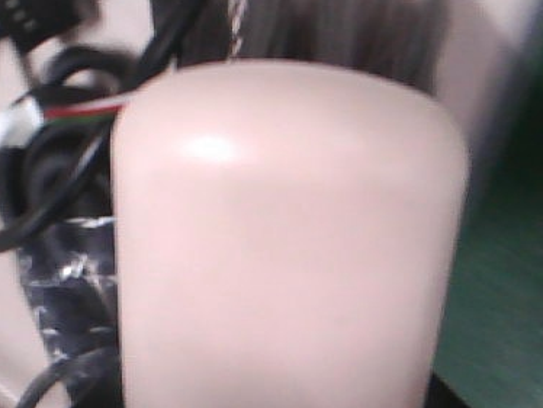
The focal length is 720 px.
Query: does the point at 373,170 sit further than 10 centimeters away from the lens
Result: no
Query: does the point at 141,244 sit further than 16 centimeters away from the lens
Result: no
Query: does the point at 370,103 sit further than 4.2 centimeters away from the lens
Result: yes
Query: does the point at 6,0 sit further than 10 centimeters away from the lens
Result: yes
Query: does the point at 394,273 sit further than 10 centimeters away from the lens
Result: no
